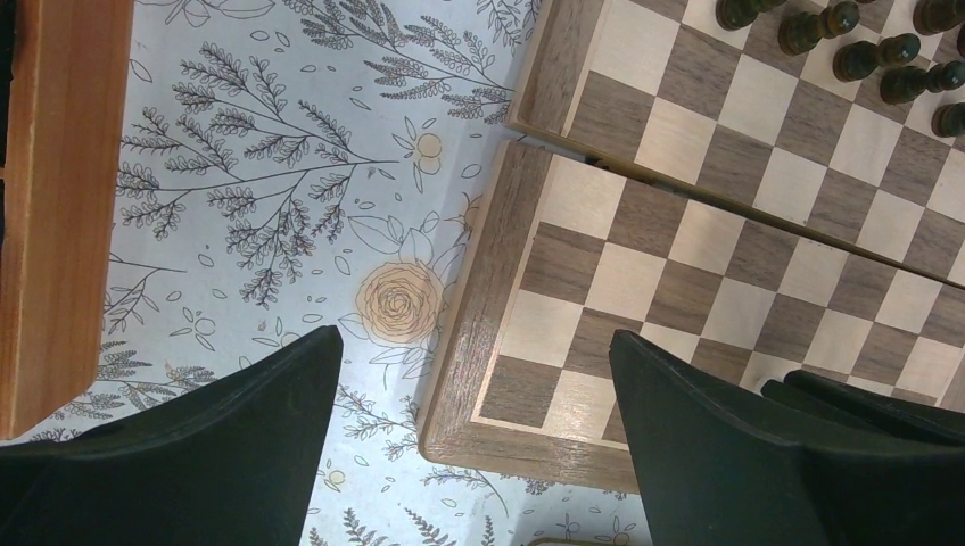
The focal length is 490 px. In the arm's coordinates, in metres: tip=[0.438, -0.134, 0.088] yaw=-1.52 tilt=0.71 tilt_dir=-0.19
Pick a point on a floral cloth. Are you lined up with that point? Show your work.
Floral cloth: at (285, 193)
Going straight down, the gripper lands at: (448, 291)
Offset right in the picture ≈ -0.068 m
Offset up in the picture ≈ 0.043 m
Picture right, in the arm's axes = (cos(yaw), sin(yaw)) = (cos(-1.52), sin(-1.52)) = (0.051, -0.999)
Picture up, in the arm's axes = (-sin(yaw), cos(yaw)) = (0.999, 0.051)
Move = offset right · picture right + offset up · picture up = -0.068 · (0.051, -0.999) + 0.043 · (0.999, 0.051) = (0.039, 0.070) m
Goal = tip + move = (0.438, -0.134) + (0.039, 0.070) = (0.477, -0.064) m
Length of the move = √(0.039² + 0.070²) = 0.080 m
Lined up (within 0.02 m)? 0.080 ≥ 0.02, so no
